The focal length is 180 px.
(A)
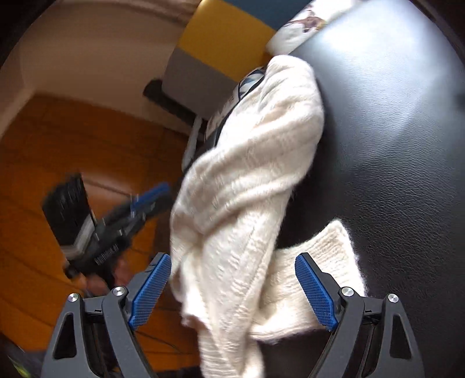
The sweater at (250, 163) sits 16.9 cm from the camera.
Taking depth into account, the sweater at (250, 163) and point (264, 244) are 7.8 cm apart.
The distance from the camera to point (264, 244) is 15.3 cm.
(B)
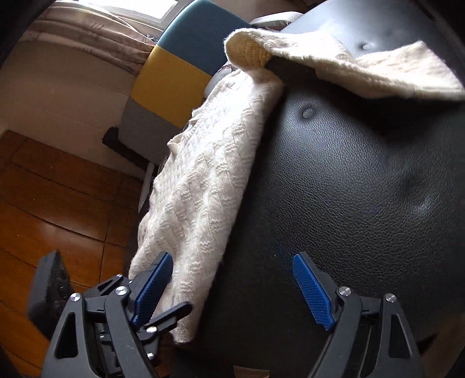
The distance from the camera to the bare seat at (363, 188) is 11.0 cm.
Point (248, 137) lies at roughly 19.7 cm from the camera.
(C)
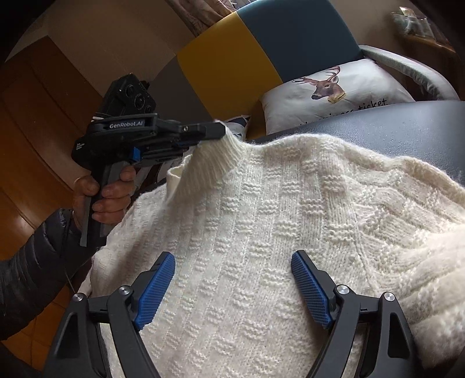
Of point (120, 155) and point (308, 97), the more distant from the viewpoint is point (308, 97).
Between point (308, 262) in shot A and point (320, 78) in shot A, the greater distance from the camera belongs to point (320, 78) in shot A.
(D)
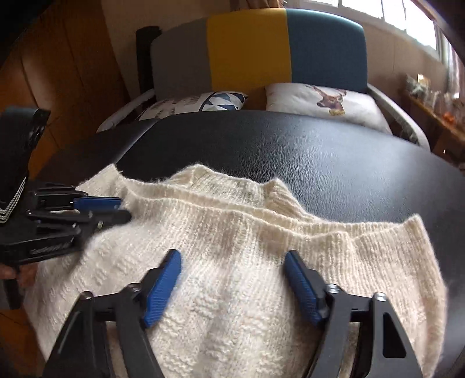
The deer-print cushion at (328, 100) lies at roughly 49.4 cm from the camera.
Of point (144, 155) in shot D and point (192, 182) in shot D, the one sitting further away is point (144, 155) in shot D.
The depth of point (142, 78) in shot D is 81.2 cm.
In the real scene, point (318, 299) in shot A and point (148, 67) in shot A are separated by 153.7 cm, point to point.
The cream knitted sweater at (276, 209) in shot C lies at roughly 16.1 cm from the camera.
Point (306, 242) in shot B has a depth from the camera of 13.5 cm.
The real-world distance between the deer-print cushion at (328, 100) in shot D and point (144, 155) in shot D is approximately 61.5 cm.
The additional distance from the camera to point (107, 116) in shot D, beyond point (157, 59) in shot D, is 32.5 cm.
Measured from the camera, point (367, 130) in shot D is 24.9 cm away.
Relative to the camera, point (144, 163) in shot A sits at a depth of 134.6 cm.
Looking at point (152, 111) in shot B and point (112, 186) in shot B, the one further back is point (112, 186) in shot B.
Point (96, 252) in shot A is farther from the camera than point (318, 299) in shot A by 5.7 cm.
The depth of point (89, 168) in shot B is 132.2 cm.
